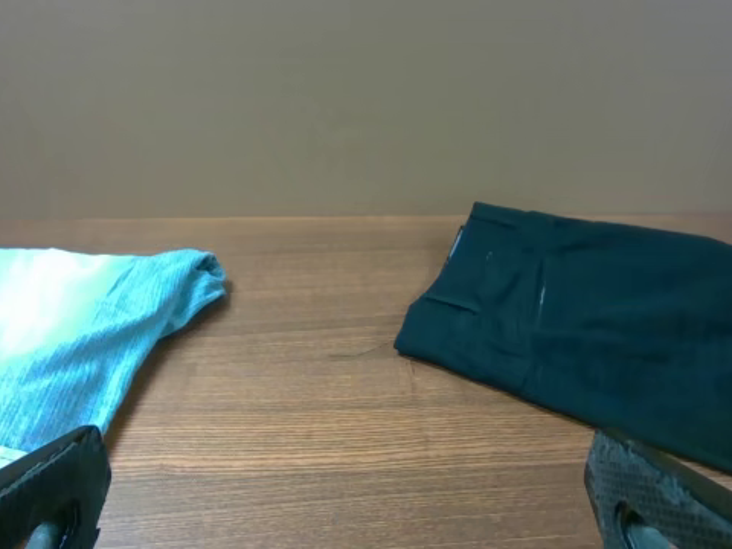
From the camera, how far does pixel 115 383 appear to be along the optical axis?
32.2 centimetres

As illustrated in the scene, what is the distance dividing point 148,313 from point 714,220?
2.216 ft

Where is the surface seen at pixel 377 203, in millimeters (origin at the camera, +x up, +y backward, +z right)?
(88, -615, 14)

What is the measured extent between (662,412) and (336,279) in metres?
0.285

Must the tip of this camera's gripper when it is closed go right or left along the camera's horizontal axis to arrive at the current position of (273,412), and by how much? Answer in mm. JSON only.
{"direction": "left", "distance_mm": 58}

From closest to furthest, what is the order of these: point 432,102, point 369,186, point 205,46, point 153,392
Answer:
1. point 153,392
2. point 205,46
3. point 432,102
4. point 369,186

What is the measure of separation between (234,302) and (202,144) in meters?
0.216

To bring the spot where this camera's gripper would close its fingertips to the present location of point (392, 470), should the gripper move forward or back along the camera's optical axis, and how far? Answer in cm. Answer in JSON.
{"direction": "forward", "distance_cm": 19.9}

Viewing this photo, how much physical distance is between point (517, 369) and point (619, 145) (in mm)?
384

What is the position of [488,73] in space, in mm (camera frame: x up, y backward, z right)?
(218, -542, 133)

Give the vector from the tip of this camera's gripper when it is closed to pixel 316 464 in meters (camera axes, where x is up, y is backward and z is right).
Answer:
(-0.080, -0.201, -0.026)

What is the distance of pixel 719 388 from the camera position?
35.1 centimetres

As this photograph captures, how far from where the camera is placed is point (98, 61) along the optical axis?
497 millimetres

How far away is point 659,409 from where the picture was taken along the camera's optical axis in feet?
1.099

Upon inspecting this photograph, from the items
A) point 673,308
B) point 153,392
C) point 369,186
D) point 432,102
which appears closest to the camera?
point 153,392

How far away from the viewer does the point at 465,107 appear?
1.835 feet

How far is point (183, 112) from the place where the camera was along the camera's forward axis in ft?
1.746

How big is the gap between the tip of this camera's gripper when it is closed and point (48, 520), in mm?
51

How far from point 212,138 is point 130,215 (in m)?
0.147

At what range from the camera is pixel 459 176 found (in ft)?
1.984

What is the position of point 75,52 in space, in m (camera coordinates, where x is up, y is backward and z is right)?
(0.226, -0.491, -0.295)

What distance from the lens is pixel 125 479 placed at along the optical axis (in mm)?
280

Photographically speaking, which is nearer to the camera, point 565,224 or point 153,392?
point 153,392

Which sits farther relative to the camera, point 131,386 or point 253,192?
point 253,192

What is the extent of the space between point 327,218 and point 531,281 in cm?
26.5

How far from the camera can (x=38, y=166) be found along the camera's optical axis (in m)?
0.549
